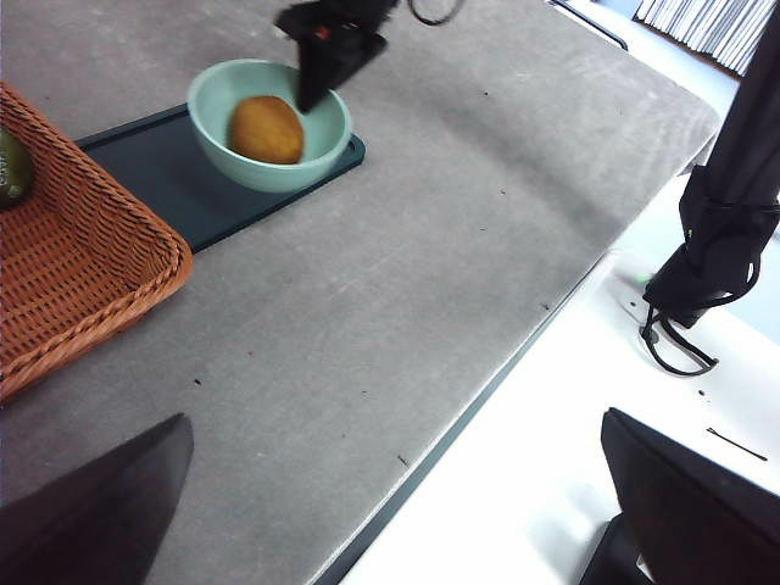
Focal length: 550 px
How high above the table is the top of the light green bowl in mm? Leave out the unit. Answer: 88
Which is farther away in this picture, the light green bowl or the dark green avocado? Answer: light green bowl
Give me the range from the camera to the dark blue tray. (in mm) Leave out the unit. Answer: 520
